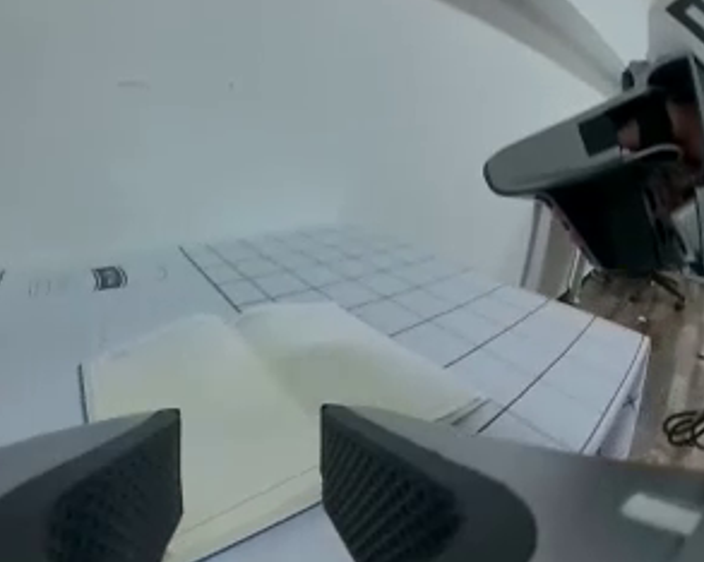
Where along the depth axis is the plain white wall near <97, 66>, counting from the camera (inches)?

15.3 inches from the camera.

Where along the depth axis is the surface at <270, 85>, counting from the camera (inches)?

23.3 inches from the camera.

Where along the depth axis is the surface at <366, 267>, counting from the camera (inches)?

22.8 inches from the camera.

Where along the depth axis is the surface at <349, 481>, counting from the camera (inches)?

3.7 inches from the camera.

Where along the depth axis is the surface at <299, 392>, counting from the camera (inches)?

10.8 inches from the camera.

